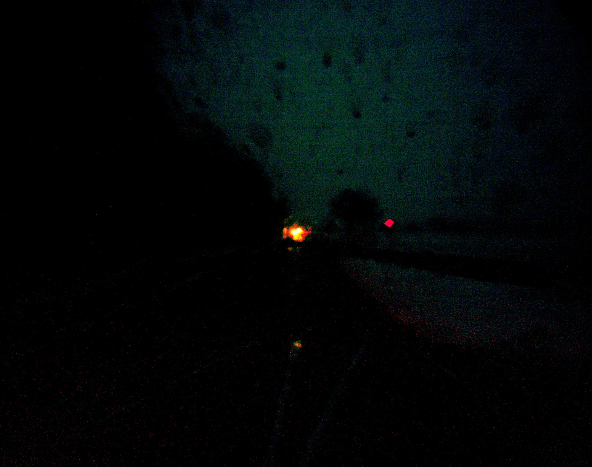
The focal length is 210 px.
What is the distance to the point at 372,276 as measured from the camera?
22.9 ft

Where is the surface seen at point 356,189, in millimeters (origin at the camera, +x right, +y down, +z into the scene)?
(9716, -7550, 33959)

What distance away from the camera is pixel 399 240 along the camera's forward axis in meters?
22.5

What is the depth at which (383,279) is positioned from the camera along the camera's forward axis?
6.36 meters

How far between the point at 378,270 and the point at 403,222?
12603 millimetres

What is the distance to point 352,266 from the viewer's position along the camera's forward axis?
29.6 feet

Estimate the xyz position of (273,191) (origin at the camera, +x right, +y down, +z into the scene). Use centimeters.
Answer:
(-543, -1013, 4755)

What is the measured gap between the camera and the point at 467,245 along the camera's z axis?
15.6m

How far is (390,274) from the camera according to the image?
7.04 m

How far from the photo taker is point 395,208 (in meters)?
18.7

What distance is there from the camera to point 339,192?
1577 inches

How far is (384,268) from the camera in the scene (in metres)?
8.35

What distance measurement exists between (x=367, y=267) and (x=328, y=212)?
36.9m

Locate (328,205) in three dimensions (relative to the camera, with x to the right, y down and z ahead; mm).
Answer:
(7071, -6799, 46367)
